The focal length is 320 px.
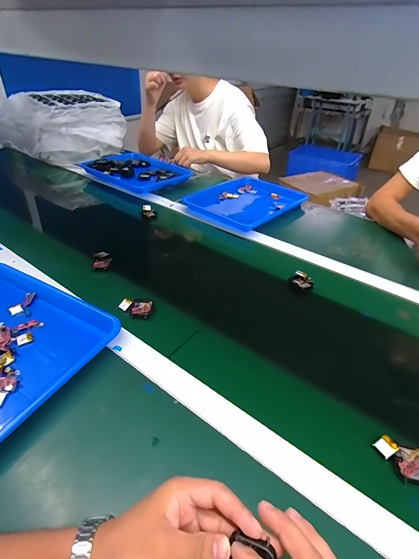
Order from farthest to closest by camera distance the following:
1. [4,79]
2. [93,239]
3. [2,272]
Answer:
1. [93,239]
2. [4,79]
3. [2,272]

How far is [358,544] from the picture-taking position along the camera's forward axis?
0.307 m

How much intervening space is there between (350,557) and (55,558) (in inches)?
10.22

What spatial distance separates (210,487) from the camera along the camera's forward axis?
0.883ft

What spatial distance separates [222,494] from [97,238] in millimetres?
1755

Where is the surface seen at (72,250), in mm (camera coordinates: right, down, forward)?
(-722, -153, 1686)

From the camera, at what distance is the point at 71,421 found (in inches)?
15.32

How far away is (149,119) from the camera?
1.116 metres

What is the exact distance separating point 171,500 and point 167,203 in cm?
76.0

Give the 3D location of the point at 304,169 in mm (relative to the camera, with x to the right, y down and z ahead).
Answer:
(777, -893, 2601)

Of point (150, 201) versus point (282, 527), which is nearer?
point (282, 527)

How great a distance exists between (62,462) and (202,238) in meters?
1.188

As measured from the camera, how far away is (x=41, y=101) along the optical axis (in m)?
1.096

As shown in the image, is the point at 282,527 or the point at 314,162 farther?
the point at 314,162

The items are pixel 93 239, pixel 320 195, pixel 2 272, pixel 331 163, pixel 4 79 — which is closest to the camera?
pixel 2 272

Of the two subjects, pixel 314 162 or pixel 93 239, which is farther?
pixel 314 162

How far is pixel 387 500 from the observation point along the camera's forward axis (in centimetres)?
34.3

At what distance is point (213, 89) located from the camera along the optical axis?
111.6 centimetres

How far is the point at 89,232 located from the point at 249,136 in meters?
1.050

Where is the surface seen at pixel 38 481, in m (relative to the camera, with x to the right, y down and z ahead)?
(-0.183, 0.215, 0.340)

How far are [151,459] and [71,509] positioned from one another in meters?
0.088

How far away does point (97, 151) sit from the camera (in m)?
1.181

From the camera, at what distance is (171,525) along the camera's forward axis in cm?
25.5
